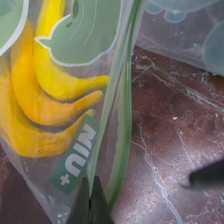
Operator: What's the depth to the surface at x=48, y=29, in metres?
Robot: About 0.154 metres.
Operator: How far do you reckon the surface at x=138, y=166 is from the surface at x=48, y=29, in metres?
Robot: About 0.198 metres.
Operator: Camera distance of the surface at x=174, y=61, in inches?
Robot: About 7.2 inches.
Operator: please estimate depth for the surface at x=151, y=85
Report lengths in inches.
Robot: About 6.9 inches.
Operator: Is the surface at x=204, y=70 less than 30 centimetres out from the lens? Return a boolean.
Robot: True
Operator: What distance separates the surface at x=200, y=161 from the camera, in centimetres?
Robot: About 15.8 centimetres.
